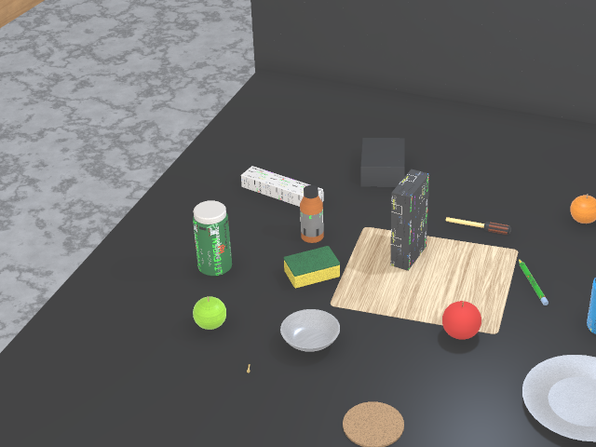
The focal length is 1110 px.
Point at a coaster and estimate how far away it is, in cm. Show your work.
Position in the image: (373, 425)
Opposite edges: (343, 424), (403, 424)
Size in pixels = 403 − 343 = 60 px
True size ≈ 10.2 cm
Depth = focal length × true size / size in pixels = 1110 × 10.2 / 60 = 188.7 cm
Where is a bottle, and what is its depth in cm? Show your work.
Position in the image: (311, 215)
Opposite edges: (300, 214), (322, 213)
Size in pixels = √((322 − 300)² + (214 − 213)²) = 22 px
True size ≈ 4.6 cm
Depth = focal length × true size / size in pixels = 1110 × 4.6 / 22 = 232.1 cm
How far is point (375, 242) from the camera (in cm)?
230.2
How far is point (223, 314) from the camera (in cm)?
207.7
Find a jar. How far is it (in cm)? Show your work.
Position in the image: (212, 237)
Opposite edges: (208, 201), (216, 274)
Size in pixels = √((216 − 208)² + (274 − 201)²) = 73 px
True size ≈ 15.0 cm
Depth = focal length × true size / size in pixels = 1110 × 15.0 / 73 = 228.1 cm
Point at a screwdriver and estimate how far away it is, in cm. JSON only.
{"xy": [486, 225], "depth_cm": 231.1}
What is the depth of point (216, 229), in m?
2.16
